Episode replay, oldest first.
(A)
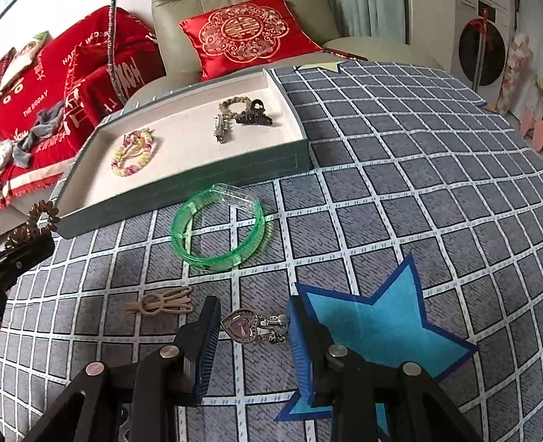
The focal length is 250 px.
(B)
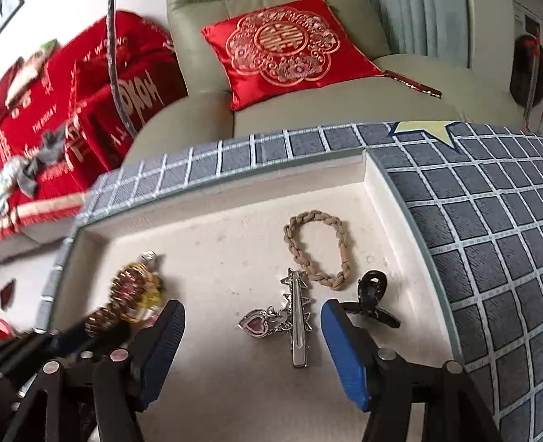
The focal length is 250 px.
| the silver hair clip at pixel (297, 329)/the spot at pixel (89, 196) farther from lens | the spot at pixel (89, 196) |
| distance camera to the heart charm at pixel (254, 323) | 14.6 cm |
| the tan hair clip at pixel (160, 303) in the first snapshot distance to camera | 16.2 cm |
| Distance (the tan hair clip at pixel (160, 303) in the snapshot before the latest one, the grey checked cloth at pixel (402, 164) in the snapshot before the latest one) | 24.1 cm |
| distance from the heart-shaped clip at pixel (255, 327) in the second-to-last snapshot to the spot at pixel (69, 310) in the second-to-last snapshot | 19.0 cm |
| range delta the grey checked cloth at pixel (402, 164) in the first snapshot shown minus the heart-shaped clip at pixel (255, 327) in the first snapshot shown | 9.3 cm |
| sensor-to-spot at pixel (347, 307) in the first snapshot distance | 14.8 cm |
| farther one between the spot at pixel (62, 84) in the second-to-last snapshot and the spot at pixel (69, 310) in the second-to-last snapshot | the spot at pixel (62, 84) in the second-to-last snapshot |
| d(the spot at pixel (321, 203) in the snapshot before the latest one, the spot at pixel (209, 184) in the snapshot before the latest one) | 9.7 cm |
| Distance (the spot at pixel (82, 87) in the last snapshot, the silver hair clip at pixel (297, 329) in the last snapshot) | 96.9 cm |
